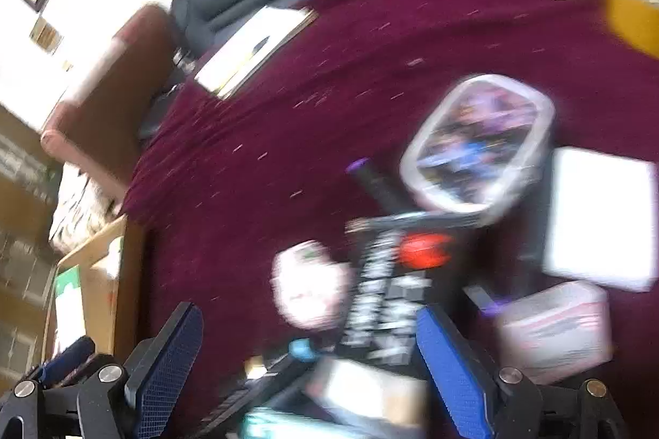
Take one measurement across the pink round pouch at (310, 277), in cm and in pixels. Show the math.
Real span: about 5.6 cm
Edge pixels: (295, 327), (321, 244)
Apparent span = sqrt((321 - 295)^2 + (327 - 244)^2) = 87 px
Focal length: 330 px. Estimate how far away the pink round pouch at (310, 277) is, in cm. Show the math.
Depth = focal length * real span / apparent span = 330 * 5.6 / 87 = 21.2 cm
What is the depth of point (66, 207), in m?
2.049
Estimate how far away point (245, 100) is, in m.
0.422
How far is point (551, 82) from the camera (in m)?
0.195
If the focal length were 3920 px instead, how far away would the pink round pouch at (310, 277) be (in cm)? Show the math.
Depth = focal length * real span / apparent span = 3920 * 5.6 / 87 = 252.3 cm
